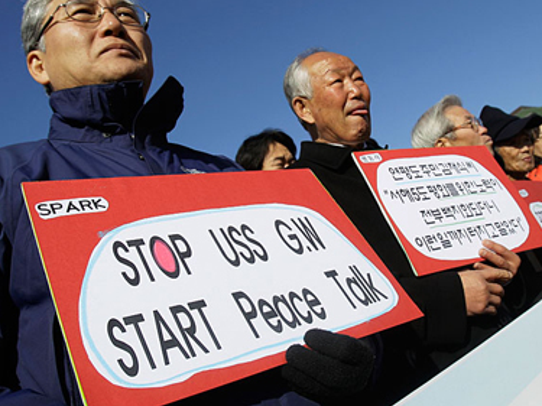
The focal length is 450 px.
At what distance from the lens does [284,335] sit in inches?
39.9

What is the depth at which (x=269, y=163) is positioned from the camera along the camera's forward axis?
4131mm

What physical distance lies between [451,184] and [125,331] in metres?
1.61

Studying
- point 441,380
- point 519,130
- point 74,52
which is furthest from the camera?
point 519,130

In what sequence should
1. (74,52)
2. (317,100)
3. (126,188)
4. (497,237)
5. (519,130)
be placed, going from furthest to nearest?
(519,130) > (317,100) > (497,237) > (74,52) > (126,188)

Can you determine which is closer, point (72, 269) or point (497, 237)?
point (72, 269)

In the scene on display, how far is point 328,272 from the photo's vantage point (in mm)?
1209

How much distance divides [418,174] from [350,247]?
2.49ft

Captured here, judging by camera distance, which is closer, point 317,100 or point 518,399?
point 518,399

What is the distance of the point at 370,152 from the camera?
72.9 inches

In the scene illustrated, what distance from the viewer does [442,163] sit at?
6.78ft

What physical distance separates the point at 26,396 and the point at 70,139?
2.67ft

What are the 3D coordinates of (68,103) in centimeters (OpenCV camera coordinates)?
(-65, -32, 151)

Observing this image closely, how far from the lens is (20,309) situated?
1178 mm

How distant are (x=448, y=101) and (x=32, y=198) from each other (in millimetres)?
3235

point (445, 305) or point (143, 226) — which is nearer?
point (143, 226)

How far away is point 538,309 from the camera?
104 centimetres

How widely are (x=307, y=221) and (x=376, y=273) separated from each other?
262 millimetres

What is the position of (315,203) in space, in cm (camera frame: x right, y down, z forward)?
(14, 0, 140)

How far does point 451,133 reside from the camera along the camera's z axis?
3194mm

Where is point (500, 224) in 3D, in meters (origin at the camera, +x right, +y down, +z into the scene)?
(1.08, 0.10, 2.03)

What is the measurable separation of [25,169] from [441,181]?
1599 millimetres

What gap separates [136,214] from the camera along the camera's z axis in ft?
3.48
